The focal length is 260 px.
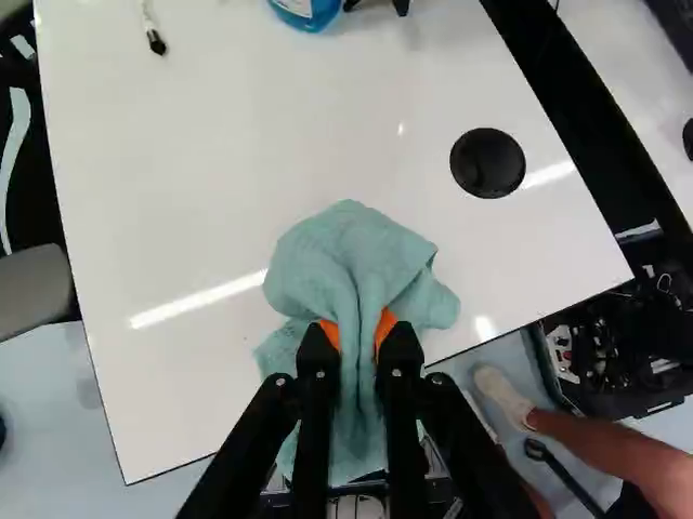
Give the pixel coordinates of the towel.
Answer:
(347, 260)

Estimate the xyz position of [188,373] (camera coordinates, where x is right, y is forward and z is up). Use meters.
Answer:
(-0.181, 0.278, -0.113)

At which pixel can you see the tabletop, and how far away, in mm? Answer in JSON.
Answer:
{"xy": [217, 162], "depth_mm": 312}

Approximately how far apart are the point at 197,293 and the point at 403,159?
284 mm

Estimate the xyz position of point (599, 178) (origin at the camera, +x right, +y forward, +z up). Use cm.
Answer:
(33.9, 35.5, 12.7)

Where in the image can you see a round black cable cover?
[487,162]

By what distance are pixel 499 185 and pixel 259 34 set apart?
367 mm

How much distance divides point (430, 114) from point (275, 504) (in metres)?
0.934

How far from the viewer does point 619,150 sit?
1.065ft

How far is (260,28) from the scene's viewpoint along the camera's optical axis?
33.7 centimetres

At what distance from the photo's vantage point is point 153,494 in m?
0.972

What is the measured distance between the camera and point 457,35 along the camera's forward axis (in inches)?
13.08

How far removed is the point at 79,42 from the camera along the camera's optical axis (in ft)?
1.115

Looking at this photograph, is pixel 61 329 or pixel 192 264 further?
pixel 61 329

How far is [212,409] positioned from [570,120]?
0.588 meters

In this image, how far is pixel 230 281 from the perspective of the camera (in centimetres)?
29.2

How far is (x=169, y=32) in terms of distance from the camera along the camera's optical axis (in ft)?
1.110

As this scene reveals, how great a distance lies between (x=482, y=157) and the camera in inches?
12.10

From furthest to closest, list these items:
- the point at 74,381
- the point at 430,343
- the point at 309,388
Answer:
the point at 74,381
the point at 430,343
the point at 309,388

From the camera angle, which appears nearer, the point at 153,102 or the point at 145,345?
the point at 145,345
